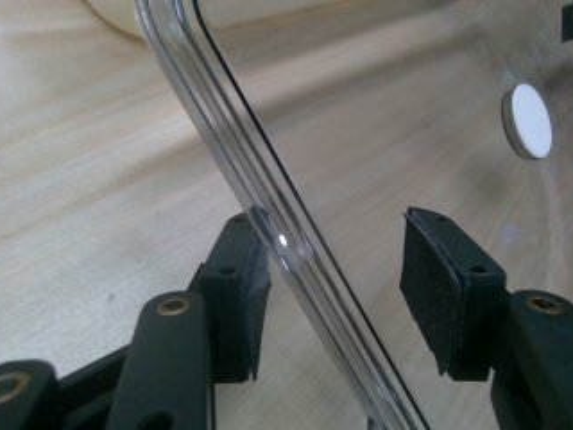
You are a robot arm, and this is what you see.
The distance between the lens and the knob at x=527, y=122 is 0.26m.
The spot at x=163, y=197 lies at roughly 0.14m from the camera.
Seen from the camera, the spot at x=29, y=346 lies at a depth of 0.10m.
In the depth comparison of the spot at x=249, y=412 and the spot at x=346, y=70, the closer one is the spot at x=249, y=412.
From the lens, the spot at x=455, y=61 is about 0.26m away.
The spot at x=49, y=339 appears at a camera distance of 0.11m.
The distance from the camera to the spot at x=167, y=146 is 0.15m.
